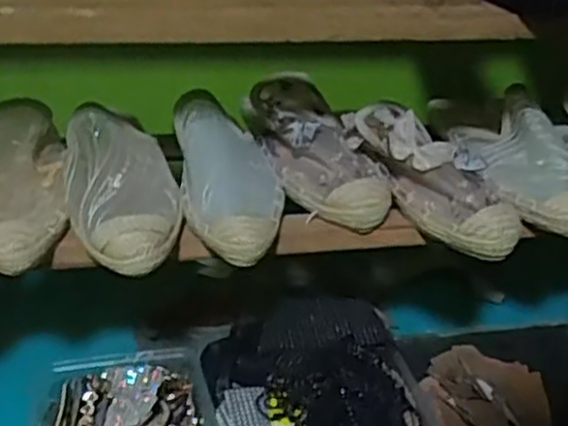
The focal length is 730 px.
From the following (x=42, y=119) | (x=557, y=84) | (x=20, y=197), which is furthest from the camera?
(x=557, y=84)

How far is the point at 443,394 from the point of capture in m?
0.754

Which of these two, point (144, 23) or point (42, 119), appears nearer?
point (144, 23)

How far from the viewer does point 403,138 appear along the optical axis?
23.64 inches

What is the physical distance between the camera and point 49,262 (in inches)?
23.01

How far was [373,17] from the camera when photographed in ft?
1.659

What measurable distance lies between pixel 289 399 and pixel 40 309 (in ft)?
1.073

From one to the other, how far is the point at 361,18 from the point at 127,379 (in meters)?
0.396

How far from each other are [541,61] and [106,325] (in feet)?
1.912

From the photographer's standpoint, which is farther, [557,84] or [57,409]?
[557,84]

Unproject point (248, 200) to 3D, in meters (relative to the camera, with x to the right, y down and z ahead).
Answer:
(-0.029, -0.010, 0.583)

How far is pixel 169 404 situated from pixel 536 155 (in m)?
0.418

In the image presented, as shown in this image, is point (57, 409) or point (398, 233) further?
point (57, 409)

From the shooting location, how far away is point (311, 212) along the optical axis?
0.626 metres

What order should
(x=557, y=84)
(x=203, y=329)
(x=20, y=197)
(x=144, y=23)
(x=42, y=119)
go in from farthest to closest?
(x=557, y=84) > (x=203, y=329) > (x=42, y=119) > (x=20, y=197) > (x=144, y=23)

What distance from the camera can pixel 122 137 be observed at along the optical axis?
23.65 inches

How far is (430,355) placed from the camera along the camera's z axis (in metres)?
0.851

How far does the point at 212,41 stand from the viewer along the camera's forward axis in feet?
1.616

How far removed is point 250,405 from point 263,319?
113 mm

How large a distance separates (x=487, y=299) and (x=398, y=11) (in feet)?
1.680

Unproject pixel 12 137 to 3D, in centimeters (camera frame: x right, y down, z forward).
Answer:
(-21.7, -6.0, 58.9)

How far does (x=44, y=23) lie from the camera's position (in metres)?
0.476

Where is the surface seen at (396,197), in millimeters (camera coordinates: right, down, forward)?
(99, -13, 636)
